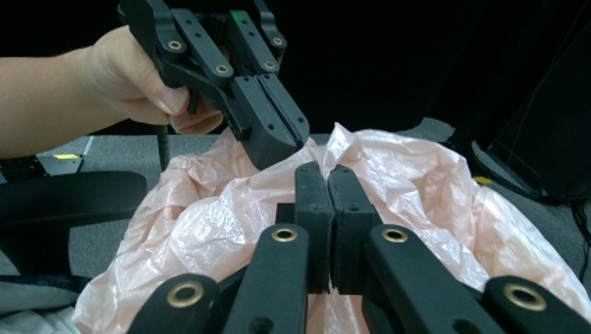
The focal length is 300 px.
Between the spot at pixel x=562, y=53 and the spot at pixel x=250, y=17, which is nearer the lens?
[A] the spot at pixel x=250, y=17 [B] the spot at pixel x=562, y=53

[A]

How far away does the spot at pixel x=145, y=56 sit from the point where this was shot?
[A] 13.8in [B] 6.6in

[B]

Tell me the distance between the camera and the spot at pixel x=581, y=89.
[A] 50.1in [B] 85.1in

[A]

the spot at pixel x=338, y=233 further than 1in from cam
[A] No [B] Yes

[B]

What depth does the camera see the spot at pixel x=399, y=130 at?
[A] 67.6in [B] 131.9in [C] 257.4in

[A]

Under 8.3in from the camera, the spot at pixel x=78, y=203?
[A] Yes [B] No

[B]

